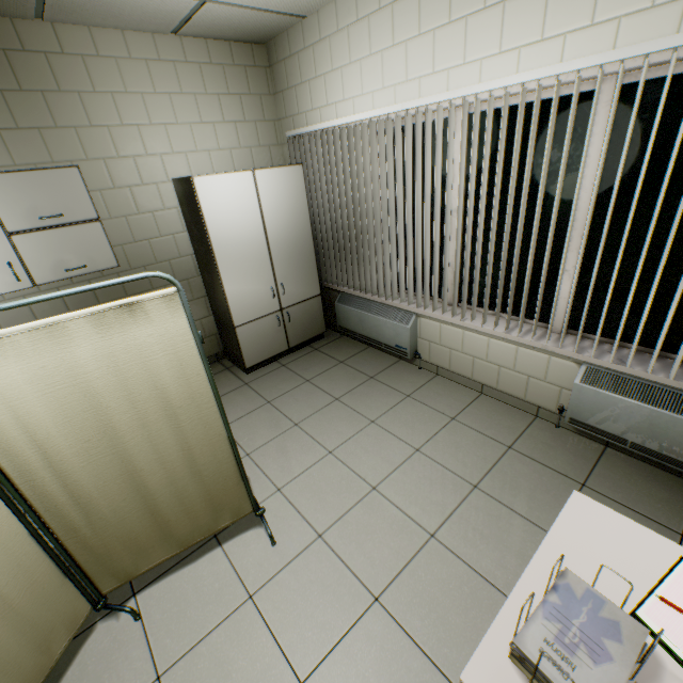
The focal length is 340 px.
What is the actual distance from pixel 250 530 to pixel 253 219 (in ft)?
9.20

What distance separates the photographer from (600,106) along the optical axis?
6.59 feet

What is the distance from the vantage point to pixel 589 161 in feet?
7.03

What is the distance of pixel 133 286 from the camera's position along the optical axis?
11.7 feet

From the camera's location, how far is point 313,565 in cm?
204

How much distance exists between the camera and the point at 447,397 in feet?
10.8

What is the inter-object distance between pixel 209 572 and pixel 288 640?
641 millimetres

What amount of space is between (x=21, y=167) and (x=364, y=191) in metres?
2.86

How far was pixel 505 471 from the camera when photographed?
97.7 inches

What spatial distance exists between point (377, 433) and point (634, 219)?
7.62 feet

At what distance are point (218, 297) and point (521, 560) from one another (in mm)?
3417

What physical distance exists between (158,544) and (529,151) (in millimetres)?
3266

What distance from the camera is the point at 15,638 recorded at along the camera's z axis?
1454 mm

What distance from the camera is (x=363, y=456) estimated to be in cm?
275

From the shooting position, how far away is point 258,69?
374cm

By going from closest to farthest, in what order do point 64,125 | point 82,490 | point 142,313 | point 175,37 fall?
1. point 142,313
2. point 82,490
3. point 64,125
4. point 175,37

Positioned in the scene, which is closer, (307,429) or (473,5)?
(473,5)

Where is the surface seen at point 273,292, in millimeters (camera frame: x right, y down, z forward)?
(-764, -548, 3852)

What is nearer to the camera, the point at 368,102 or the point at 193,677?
the point at 193,677

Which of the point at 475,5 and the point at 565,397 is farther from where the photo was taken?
the point at 565,397

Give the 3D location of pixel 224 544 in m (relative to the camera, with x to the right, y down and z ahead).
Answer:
(-0.76, 1.32, 2.21)

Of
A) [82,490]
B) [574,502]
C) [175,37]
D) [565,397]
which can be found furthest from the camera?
[175,37]

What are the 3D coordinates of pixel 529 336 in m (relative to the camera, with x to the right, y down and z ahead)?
(1.48, -0.04, 2.68)
